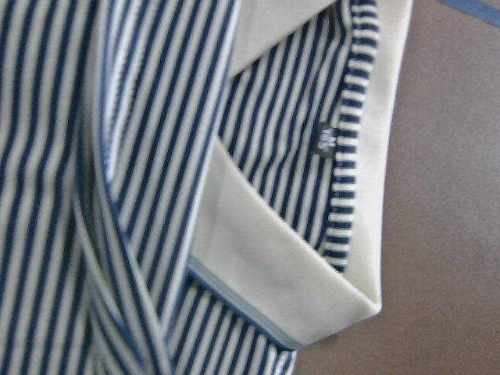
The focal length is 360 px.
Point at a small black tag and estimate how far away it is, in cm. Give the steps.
Location: (323, 146)
Edges: (321, 155), (329, 124)
Span in the image = √((329 - 321)² + (155 - 124)²) = 32 px
Actual span ≈ 1.4 cm
Distance from the camera = focal length · actual span / span in the image = 360 · 1.4 / 32 = 15.7 cm
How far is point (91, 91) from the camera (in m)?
0.127
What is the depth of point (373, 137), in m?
0.167
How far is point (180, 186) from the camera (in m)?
0.135
